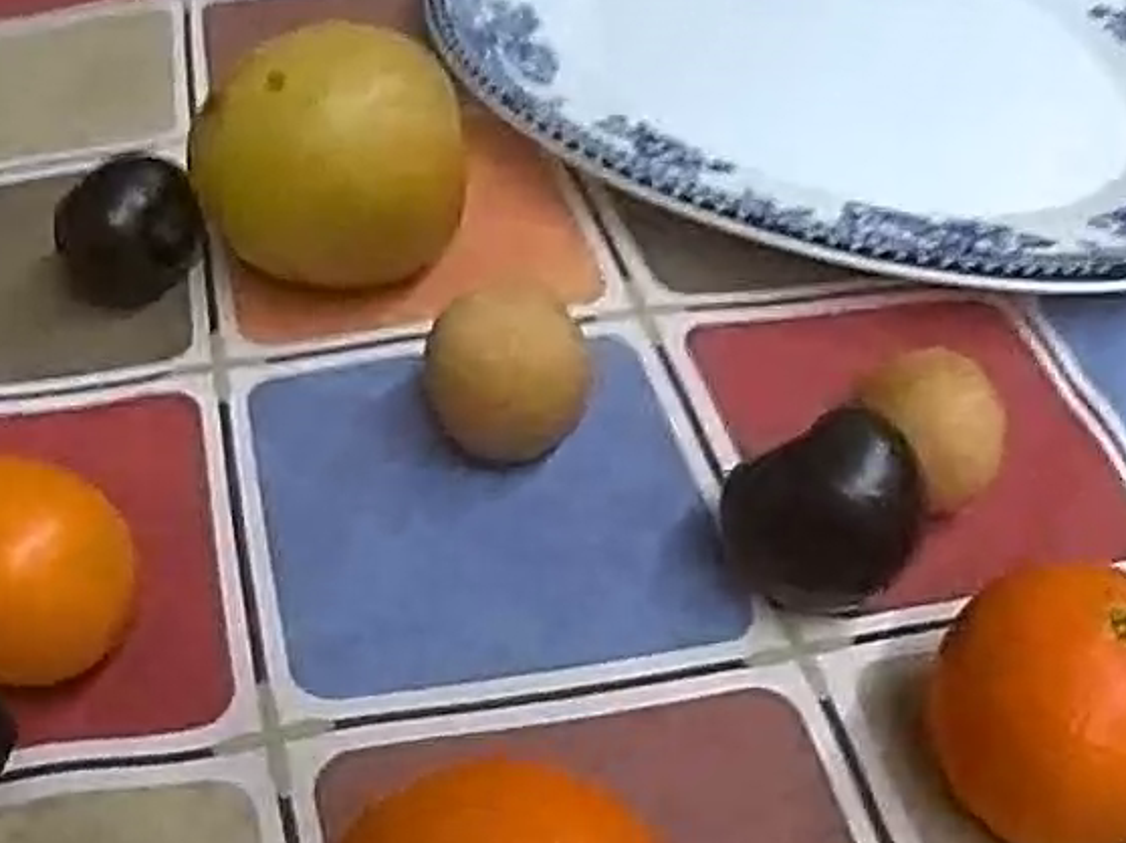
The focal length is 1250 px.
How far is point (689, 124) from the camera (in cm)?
25.2
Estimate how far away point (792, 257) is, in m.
0.233
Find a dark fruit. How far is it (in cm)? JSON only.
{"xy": [824, 513], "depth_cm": 16.6}
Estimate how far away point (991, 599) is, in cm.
15.4
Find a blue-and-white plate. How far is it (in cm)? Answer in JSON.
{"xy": [836, 67], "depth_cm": 27.7}
